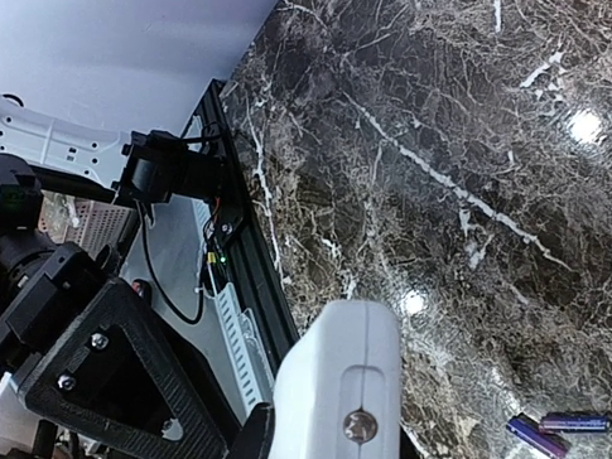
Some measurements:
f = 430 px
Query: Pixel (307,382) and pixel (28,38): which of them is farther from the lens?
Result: pixel (28,38)
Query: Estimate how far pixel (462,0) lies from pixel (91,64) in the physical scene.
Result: ~558 mm
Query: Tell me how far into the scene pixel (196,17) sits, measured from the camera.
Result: ~590 mm
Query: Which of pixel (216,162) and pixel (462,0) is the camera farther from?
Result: pixel (216,162)
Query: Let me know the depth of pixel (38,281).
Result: ~154 mm
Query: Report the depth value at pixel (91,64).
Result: ~597 mm
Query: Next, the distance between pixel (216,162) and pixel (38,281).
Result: ~431 mm
